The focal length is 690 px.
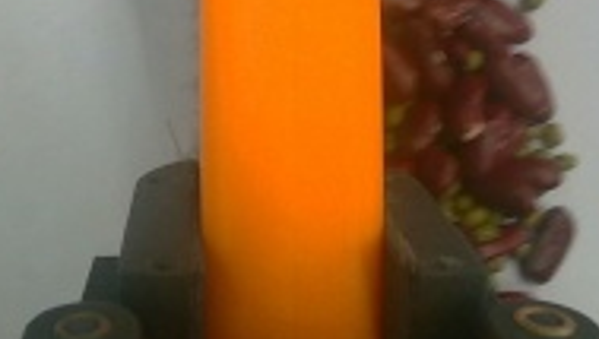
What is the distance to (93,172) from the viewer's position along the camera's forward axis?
0.146 meters

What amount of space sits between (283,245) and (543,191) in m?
0.097

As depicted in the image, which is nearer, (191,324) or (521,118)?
(191,324)

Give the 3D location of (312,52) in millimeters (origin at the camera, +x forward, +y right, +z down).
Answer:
(78, 1, -13)

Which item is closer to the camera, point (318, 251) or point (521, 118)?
point (318, 251)

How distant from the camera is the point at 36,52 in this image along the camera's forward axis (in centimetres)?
14.6

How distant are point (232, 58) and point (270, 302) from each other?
0.028 m

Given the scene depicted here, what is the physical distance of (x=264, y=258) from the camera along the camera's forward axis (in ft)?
0.256

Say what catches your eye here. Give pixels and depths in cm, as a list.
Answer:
- beans (476, 71): 15.5 cm

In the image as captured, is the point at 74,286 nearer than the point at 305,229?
No

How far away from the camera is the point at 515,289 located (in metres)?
0.159

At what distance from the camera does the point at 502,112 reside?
0.155m

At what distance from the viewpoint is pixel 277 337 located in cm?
7.8

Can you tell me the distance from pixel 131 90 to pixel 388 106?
0.182 feet

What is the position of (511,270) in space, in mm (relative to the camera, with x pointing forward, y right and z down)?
(158, 47, 23)

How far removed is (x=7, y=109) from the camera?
0.472 ft

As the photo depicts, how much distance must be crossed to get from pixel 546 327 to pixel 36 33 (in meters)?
0.119

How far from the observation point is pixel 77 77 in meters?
0.147
